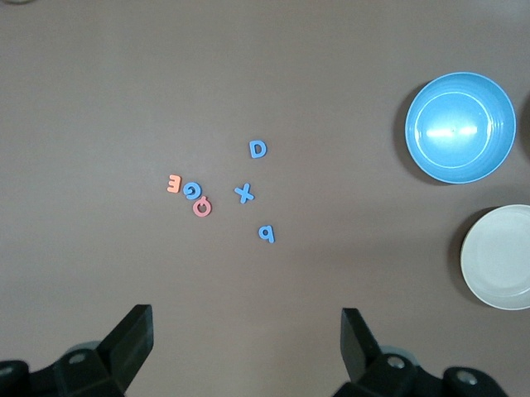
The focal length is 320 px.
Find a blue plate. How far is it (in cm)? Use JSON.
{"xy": [460, 117], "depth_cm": 58.7}
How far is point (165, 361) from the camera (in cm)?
63.3
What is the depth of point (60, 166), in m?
0.61
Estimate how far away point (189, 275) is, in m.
0.62
